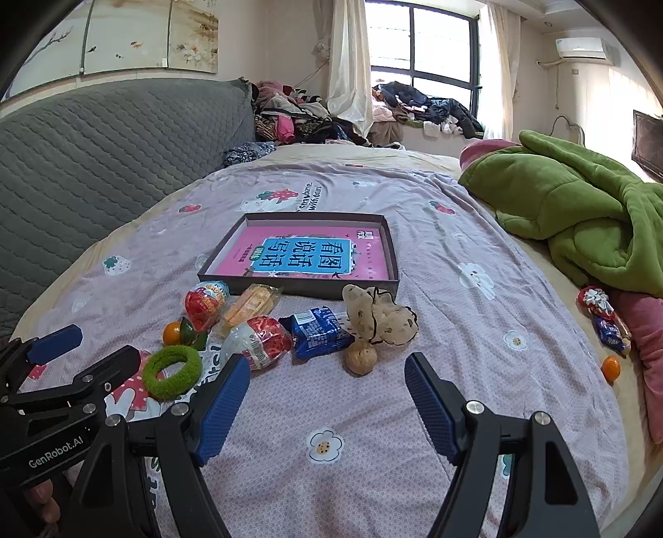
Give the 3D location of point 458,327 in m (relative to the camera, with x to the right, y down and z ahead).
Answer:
(0.167, 0.049, 0.295)

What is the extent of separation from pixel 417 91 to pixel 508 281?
3.178 meters

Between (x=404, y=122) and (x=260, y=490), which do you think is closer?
(x=260, y=490)

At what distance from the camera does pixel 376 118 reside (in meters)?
2.149

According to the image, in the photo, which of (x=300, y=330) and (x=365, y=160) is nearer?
(x=300, y=330)

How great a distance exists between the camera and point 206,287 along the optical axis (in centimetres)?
30.0

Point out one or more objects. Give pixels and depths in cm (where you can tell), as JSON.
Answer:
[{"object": "crumpled green blanket", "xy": [580, 215]}, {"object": "beige dotted scrunchie", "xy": [379, 317], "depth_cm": 24.2}, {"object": "blue snack packet", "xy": [319, 333], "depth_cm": 26.3}, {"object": "walnut", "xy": [361, 358], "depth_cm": 24.5}, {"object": "window", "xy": [435, 46]}]

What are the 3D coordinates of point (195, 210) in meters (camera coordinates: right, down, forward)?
(-0.378, -0.225, 0.625)

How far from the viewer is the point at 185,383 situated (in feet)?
0.715

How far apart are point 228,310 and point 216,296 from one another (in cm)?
2.5

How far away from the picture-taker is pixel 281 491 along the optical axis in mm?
154

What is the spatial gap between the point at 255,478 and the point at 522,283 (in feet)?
1.597

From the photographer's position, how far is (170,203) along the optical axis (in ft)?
2.258

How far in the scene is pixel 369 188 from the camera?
0.710 m

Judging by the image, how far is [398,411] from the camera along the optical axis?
214mm

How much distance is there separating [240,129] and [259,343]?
163.8 centimetres

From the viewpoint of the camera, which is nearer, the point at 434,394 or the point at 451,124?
the point at 434,394

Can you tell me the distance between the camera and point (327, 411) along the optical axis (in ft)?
0.703
